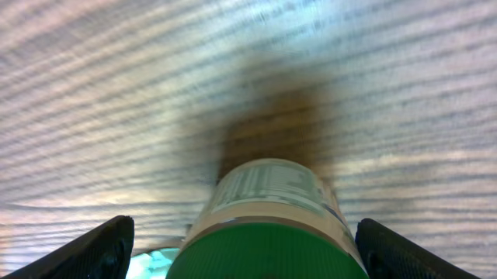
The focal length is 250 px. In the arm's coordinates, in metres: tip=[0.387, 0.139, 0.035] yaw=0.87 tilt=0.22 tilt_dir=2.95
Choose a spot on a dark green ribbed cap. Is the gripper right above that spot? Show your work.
Dark green ribbed cap: pixel (254, 250)
Where the gripper would land: (254, 185)
Gap right in the picture ≈ 0.005 m
Gap up in the picture ≈ 0.014 m, ignoring height (the point only appears below the landing spot because of the viewpoint)
Picture right, in the arm's axes = (cos(yaw), sin(yaw)) = (cos(0.87), sin(0.87)) = (0.645, 0.764)
Picture up, in the arm's axes = (-sin(yaw), cos(yaw)) = (-0.764, 0.645)
Move = gap right × picture right + gap up × picture up = 0.005 × (0.645, 0.764) + 0.014 × (-0.764, 0.645) = (-0.007, 0.013) m
Goal = tip + move = (0.387, 0.139) + (-0.007, 0.013) = (0.380, 0.152) m
Length of the move = √((-0.007)² + 0.013²) = 0.015 m
Lined up (within 0.02 m)? 0.015 < 0.02, so yes
